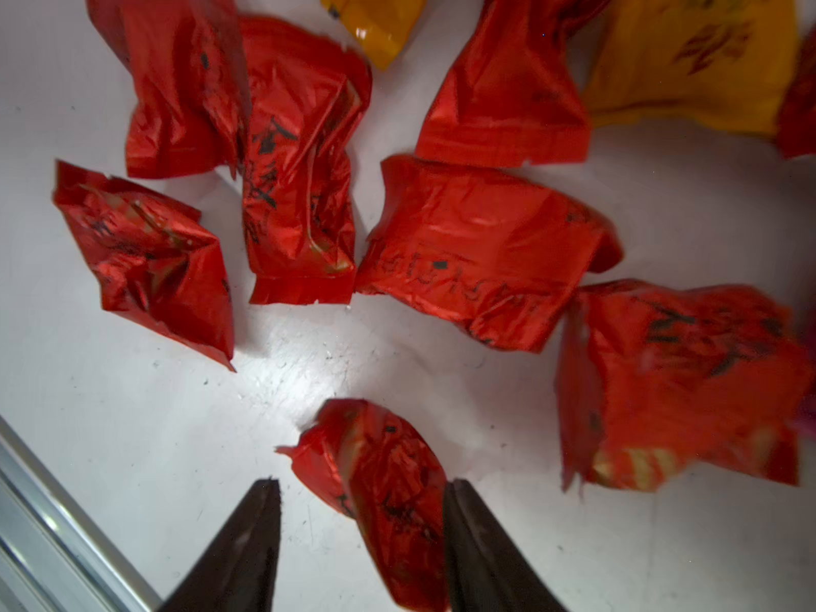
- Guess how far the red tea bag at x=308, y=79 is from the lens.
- 4.8 inches
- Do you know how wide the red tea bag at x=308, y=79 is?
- 1.6 inches
